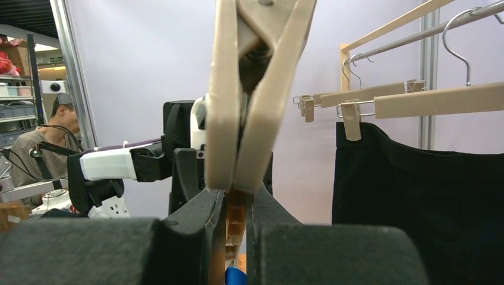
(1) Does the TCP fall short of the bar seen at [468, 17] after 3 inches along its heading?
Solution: yep
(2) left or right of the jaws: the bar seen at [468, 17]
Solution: right
